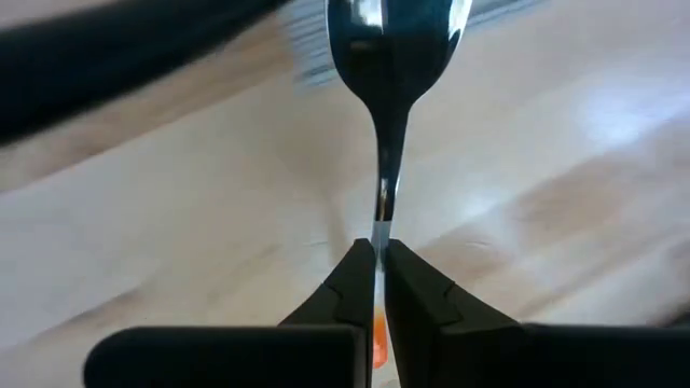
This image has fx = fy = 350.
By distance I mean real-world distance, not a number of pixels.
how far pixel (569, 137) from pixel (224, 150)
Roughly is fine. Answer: ~0.15 m
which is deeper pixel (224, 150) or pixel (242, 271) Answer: Pixel (242, 271)
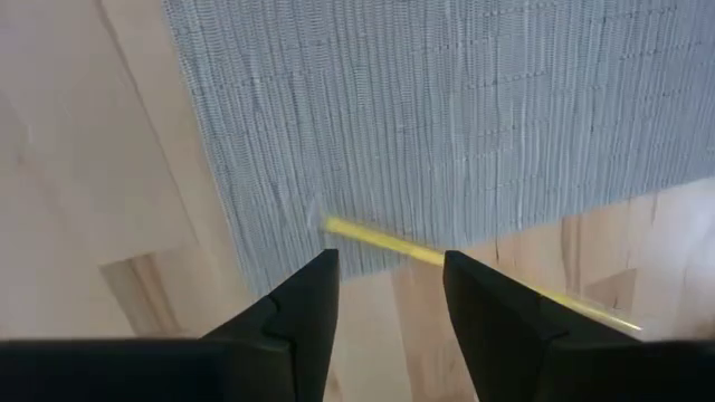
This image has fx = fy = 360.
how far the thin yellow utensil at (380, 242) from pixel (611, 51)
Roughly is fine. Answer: ~0.18 m
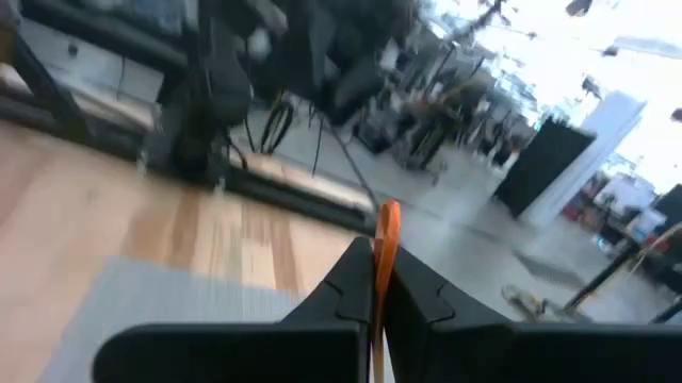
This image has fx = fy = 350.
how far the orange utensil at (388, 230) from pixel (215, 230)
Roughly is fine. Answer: ~0.42 m
